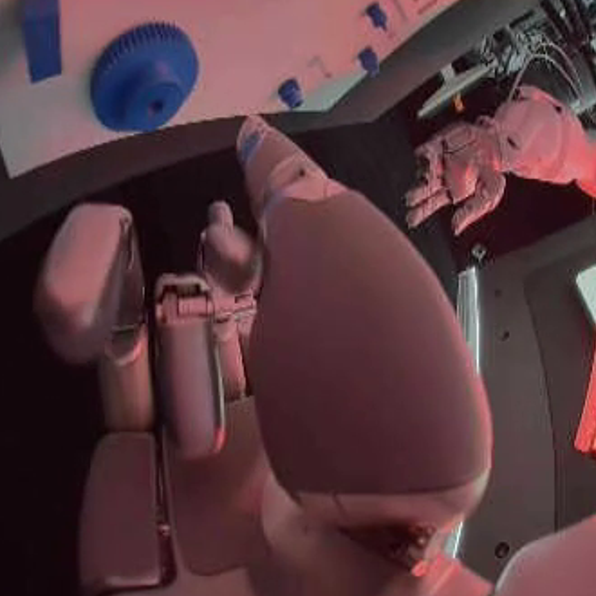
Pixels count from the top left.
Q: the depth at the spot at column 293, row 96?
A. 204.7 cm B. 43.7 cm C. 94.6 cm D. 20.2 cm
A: D
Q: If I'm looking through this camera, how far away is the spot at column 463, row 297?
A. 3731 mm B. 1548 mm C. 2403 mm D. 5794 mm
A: C
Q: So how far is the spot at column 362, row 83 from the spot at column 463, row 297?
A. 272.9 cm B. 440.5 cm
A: A
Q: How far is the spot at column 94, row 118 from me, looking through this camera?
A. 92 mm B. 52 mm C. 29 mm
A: A
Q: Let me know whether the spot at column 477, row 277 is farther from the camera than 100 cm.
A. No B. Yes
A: B
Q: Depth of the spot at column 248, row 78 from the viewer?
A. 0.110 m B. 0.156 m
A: B
